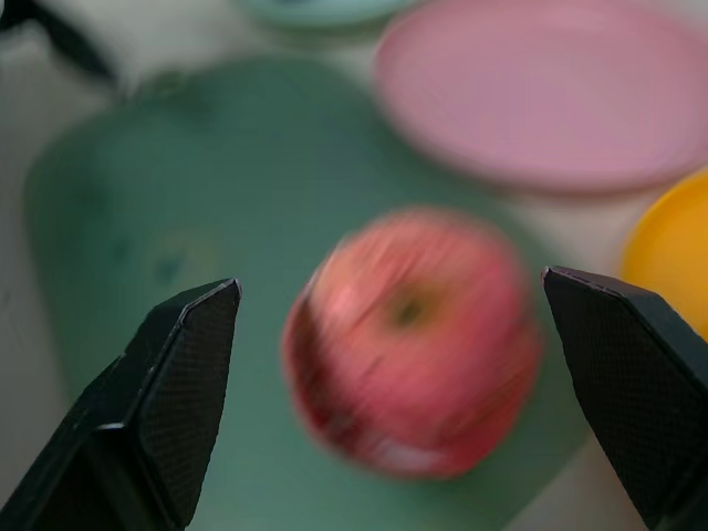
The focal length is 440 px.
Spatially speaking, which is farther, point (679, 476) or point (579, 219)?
point (579, 219)

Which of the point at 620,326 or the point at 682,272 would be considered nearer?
the point at 620,326

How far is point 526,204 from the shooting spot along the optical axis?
0.685ft

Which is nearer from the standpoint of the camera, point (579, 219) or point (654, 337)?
point (654, 337)

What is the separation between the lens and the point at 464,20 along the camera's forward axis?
0.296 meters

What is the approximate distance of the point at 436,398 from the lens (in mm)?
101

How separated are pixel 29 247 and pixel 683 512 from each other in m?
0.272

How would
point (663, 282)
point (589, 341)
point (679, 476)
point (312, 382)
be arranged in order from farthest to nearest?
point (663, 282) > point (312, 382) > point (589, 341) > point (679, 476)

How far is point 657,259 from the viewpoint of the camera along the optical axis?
178 mm

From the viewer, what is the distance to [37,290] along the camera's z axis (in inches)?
8.25

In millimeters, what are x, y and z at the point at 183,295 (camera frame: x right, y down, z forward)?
(-31, 6, 83)

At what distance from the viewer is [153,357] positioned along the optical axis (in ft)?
0.209

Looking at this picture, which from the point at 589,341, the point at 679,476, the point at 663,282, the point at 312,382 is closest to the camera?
the point at 679,476

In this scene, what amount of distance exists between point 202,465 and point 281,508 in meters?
0.048

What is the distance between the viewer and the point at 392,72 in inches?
10.48

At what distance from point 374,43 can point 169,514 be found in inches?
12.20

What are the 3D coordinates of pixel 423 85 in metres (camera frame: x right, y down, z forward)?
(0.045, -0.108, 0.263)

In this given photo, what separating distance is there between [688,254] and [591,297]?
13.7 cm

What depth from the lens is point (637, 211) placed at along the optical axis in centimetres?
19.9

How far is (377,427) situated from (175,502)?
5.1 centimetres

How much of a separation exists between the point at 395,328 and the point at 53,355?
0.539 ft

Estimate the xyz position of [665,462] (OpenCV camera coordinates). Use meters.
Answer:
(0.047, 0.029, 0.064)

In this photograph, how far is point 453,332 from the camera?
4.16 inches
